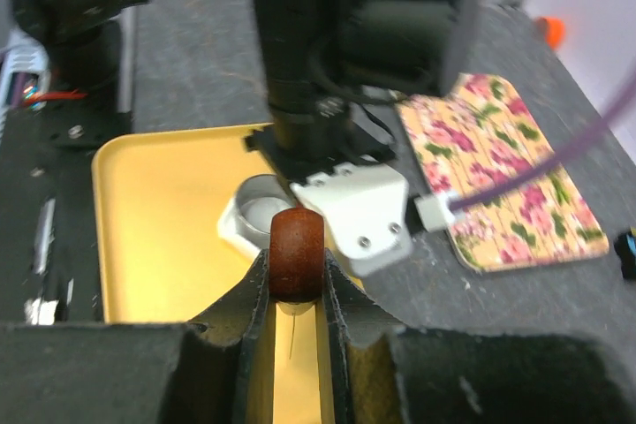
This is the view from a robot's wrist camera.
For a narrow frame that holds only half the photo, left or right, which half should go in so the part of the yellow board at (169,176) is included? Left
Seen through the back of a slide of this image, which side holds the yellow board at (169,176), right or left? Right
